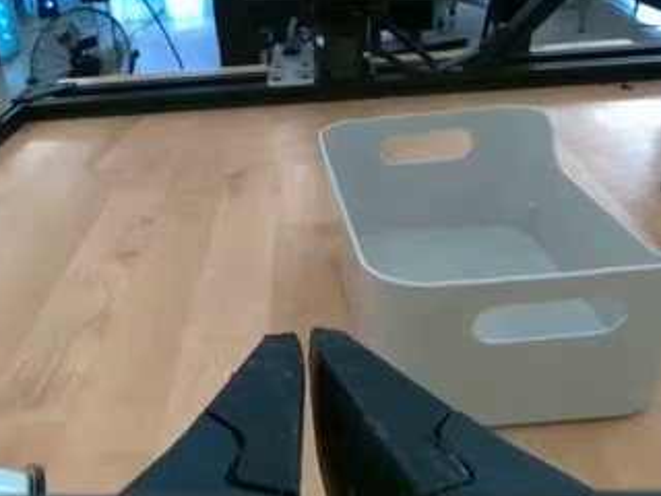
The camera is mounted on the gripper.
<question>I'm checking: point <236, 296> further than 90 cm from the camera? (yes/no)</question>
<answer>No.</answer>
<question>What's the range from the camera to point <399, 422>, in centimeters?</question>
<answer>7.4 cm.</answer>
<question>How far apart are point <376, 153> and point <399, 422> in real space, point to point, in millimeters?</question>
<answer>382 mm.</answer>
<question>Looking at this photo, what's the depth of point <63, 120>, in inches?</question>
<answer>29.2 in.</answer>
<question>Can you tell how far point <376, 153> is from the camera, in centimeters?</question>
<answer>44.8 cm.</answer>
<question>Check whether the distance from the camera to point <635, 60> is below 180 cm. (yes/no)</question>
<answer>Yes.</answer>
